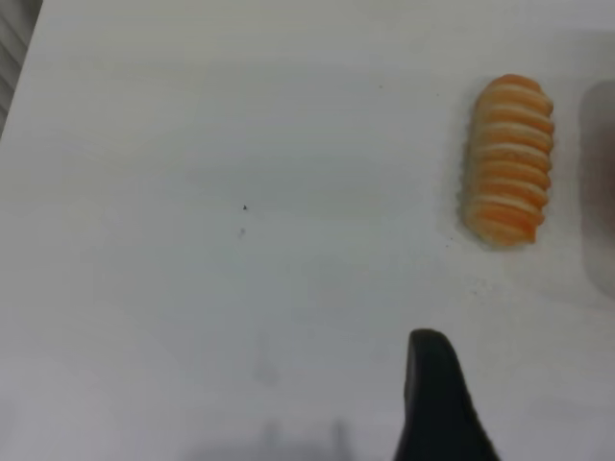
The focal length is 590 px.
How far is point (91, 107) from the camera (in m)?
0.510
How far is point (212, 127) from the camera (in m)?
0.505
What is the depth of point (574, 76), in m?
0.530
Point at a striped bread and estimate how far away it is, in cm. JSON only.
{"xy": [511, 141], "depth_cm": 46.3}
